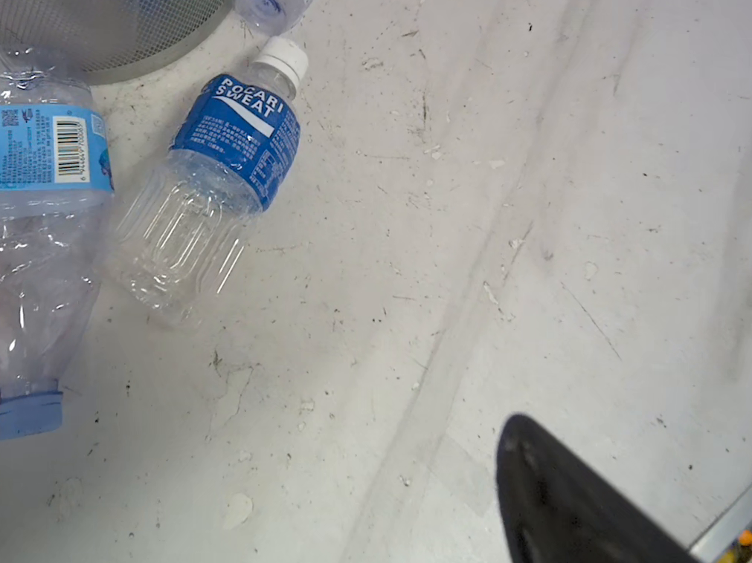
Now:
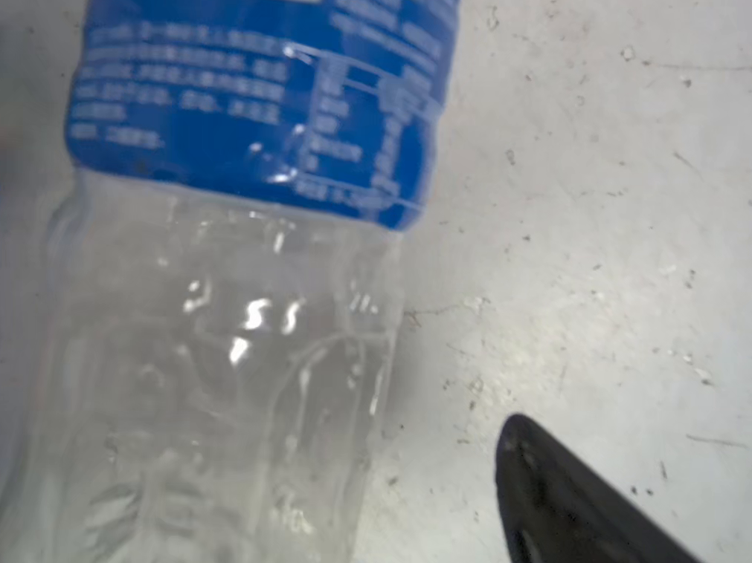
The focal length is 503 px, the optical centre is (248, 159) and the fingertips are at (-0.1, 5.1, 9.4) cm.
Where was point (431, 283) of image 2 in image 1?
[289, 236]
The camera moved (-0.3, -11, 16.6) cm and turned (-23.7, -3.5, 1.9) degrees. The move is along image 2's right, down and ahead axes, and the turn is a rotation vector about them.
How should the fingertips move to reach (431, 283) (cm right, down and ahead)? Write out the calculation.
In image 1: (289, 236)
Lens distortion: small
Without the rotation = (289, 236) rotated by (23.7, 3.5, -1.9) degrees = (321, 22)
Parallax in y = 22 − 283 = -261 px
Pixels from centre = 22 − 159 = -137 px
Depth = (focal length × move down − pixels from centre × move ahead) / parallax = (503 × (-11) − (-137) × 16.6) / (-261) = (-5533 − (-2274.2)) / (-261) = -3258.8 / (-261) = 12.5 cm
Right of the camera ≈ 4.6 cm
Down from the camera ≈ 2.9 cm
Offset = (right, down, depth) − fingertips = (4.6, 2.9, 12.5) − (-0.1, 5.1, 9.4) = (4.7, -2.2, 3.1) cm
Between the fingers? no
